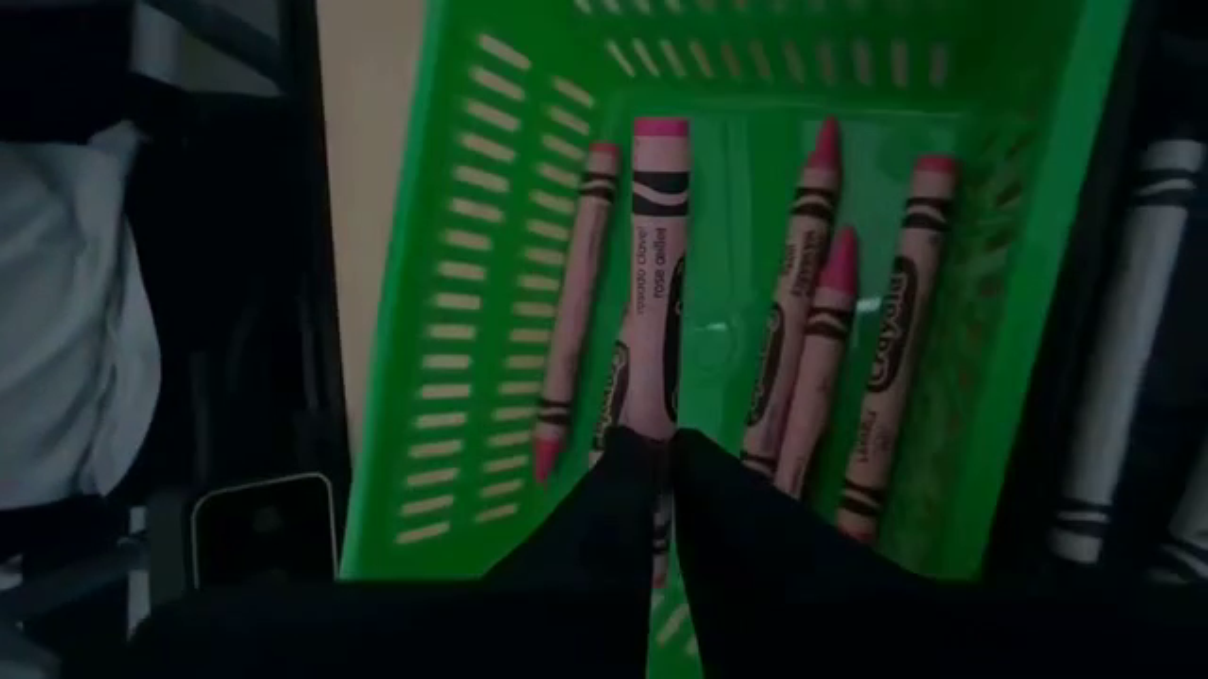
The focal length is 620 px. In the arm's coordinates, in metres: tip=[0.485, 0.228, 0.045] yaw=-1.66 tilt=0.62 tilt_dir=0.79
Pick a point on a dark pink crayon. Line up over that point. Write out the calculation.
Dark pink crayon: pixel (654, 283)
Where the gripper would land: (737, 425)
Error right in the picture ≈ 0.004 m
Error up in the picture ≈ 0.026 m
Picture right, in the arm's axes = (cos(yaw), sin(yaw)) = (cos(-1.66), sin(-1.66)) = (-0.089, -0.996)
Picture up, in the arm's axes = (-sin(yaw), cos(yaw)) = (0.996, -0.089)
Move = error right × picture right + error up × picture up = 0.004 × (-0.089, -0.996) + 0.026 × (0.996, -0.089) = (0.026, -0.006) m
New position = tip + move = (0.485, 0.228) + (0.026, -0.006) = (0.511, 0.222) m
Length of the move = √(0.026² + (-0.006)²) = 0.027 m
Already lined up (within 0.02 m)? 0.027 ≥ 0.02, so no
